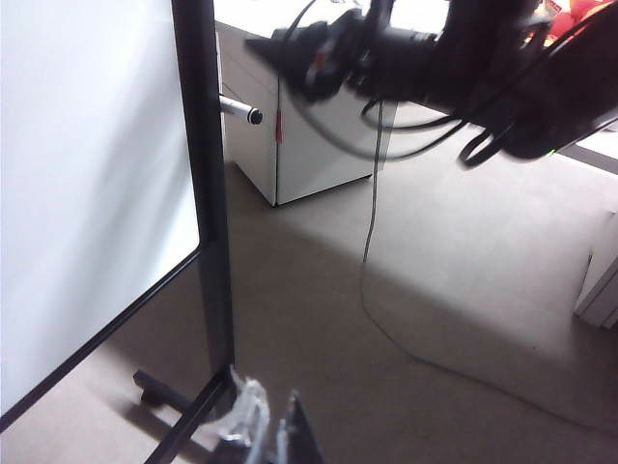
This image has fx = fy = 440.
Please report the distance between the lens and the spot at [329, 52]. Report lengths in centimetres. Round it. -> About 33 centimetres.
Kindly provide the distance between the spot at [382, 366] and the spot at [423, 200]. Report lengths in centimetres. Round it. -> About 81 centimetres.
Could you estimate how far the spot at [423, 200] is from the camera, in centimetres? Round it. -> About 179 centimetres.
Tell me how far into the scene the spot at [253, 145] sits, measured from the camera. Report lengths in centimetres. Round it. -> About 161 centimetres.
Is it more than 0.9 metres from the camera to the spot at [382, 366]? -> Yes.
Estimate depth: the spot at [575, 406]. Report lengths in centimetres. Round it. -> About 116 centimetres.
